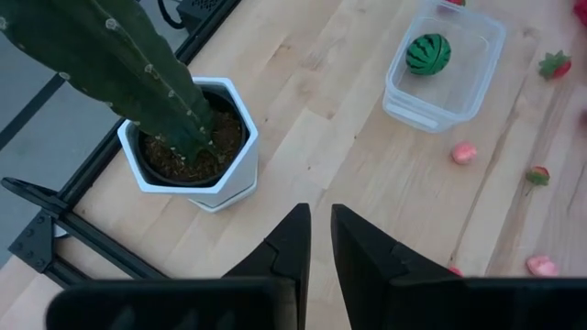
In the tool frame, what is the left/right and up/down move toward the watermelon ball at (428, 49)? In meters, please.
0.187 right / 0.071 up
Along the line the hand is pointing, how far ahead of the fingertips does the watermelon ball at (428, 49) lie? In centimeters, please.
37.8
